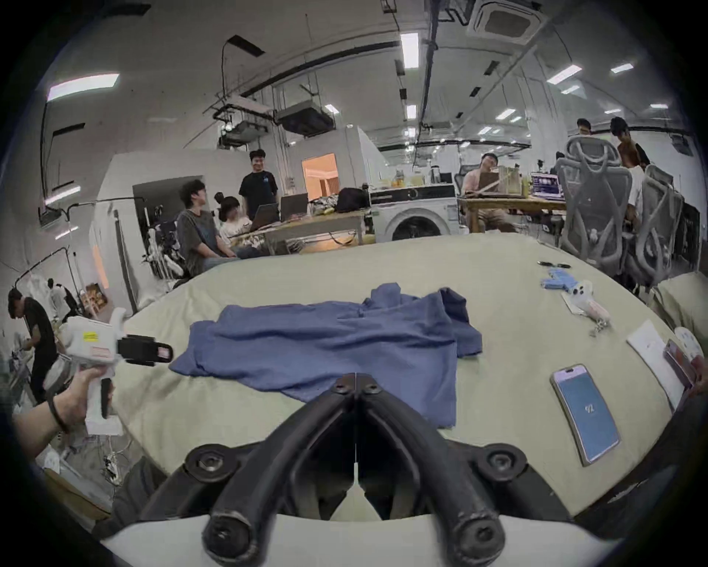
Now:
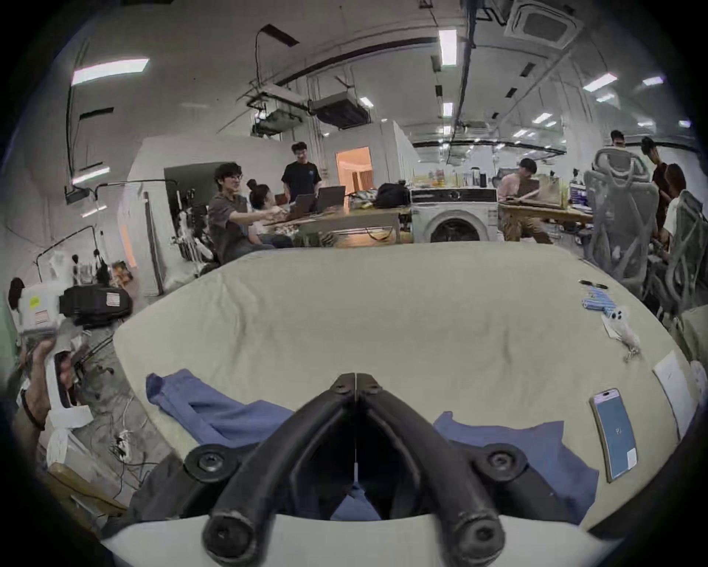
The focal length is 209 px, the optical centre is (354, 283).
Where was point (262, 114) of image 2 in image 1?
[228, 126]
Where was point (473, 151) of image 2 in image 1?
[439, 151]
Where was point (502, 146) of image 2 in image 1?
[468, 144]
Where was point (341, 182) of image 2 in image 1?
[306, 190]
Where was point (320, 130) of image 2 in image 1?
[286, 139]
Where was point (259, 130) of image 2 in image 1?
[225, 142]
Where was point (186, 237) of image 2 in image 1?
[156, 255]
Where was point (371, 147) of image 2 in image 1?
[336, 153]
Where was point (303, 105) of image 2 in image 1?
[269, 115]
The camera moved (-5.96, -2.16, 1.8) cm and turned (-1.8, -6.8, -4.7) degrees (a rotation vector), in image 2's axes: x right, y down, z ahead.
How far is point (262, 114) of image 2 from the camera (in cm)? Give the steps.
Same point in image 1: (228, 126)
Lens distortion: too large to triangulate
Estimated depth: about 407.0 cm
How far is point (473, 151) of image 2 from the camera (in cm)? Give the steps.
Same point in image 1: (439, 151)
Lens distortion: too large to triangulate
Estimated depth: about 589.8 cm
